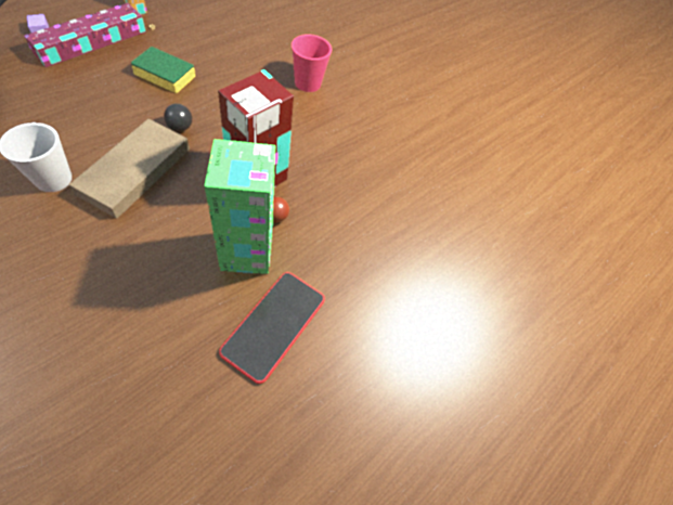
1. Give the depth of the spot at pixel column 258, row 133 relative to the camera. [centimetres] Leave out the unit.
57.0
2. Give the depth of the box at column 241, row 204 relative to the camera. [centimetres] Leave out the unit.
47.4
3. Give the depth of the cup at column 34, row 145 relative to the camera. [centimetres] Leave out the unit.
61.8
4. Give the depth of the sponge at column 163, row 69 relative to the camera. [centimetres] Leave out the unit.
77.0
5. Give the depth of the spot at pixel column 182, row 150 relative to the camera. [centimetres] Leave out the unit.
70.0
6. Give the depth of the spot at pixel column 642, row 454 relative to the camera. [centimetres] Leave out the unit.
57.1
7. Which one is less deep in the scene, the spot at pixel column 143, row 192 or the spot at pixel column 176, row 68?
spot at pixel column 143, row 192
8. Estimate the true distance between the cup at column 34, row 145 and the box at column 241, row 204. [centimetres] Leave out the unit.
38.5
